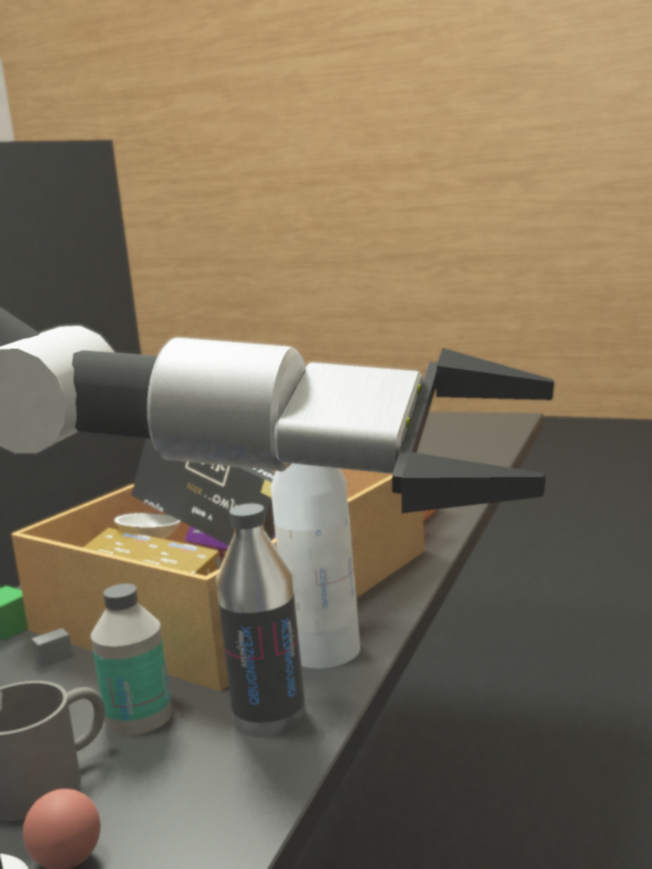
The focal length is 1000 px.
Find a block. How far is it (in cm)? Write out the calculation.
Location: (52, 647)
Edges: (34, 653), (69, 641)
Span in the image = sqrt((69 - 34)**2 + (653 - 641)**2) = 37 px
Real span ~ 3.8 cm
Distance = focal length * real span / span in the image = 1000 * 3.8 / 37 = 102.7 cm
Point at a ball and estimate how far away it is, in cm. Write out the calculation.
Location: (61, 829)
Edges: (23, 829), (100, 829)
Span in the image = 100 - 23 = 77 px
Real span ~ 5.6 cm
Distance = focal length * real span / span in the image = 1000 * 5.6 / 77 = 72.7 cm
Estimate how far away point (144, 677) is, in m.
0.915
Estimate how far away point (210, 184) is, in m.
4.912
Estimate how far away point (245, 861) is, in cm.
74.1
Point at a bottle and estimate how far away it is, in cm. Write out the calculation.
Location: (260, 630)
Edges: (245, 504), (272, 736)
Span in the image = sqrt((272 - 245)**2 + (736 - 504)**2) = 234 px
Real span ~ 21.3 cm
Distance = focal length * real span / span in the image = 1000 * 21.3 / 234 = 91.0 cm
